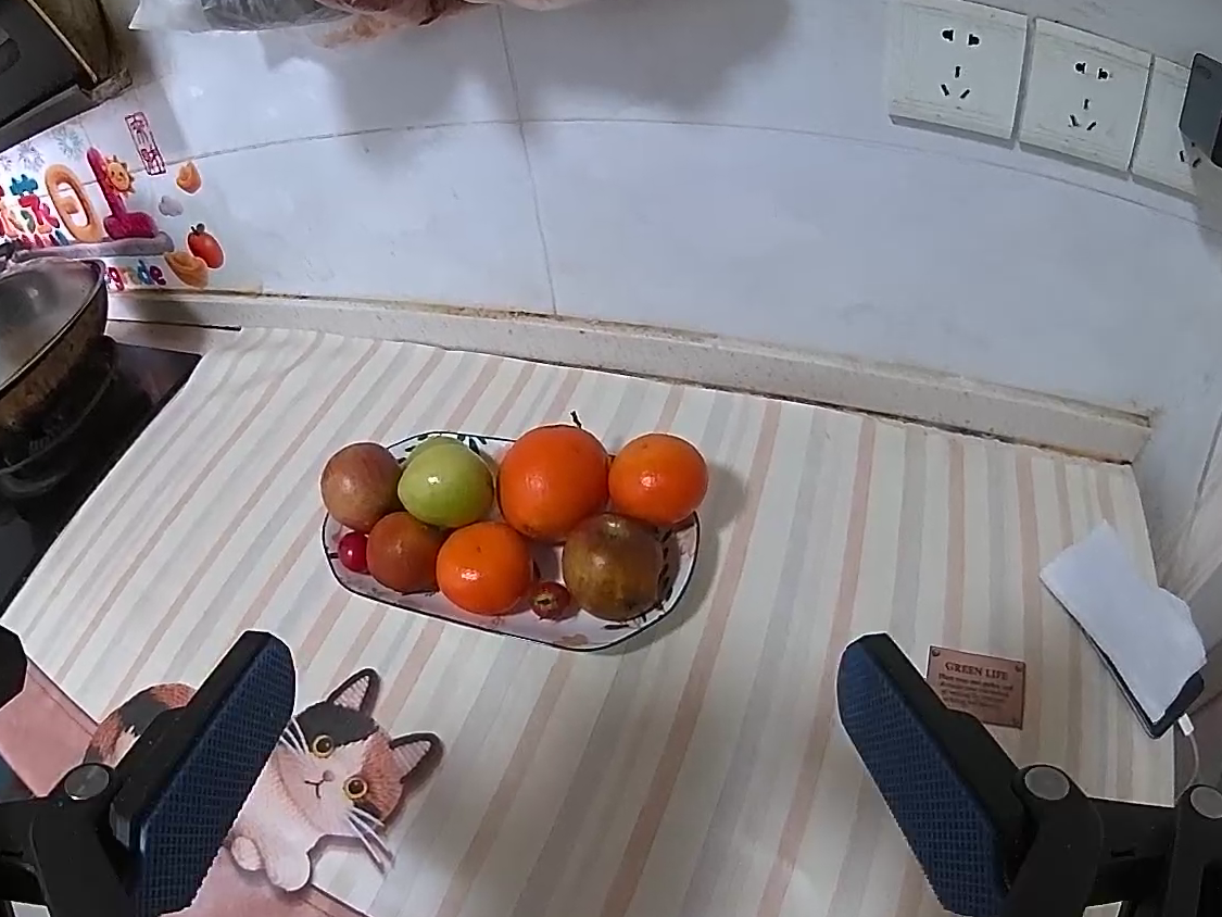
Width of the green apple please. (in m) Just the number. 0.061
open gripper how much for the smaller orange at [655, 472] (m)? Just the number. 0.063
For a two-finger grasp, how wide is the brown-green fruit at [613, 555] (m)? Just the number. 0.060
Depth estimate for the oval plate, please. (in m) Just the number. 0.408
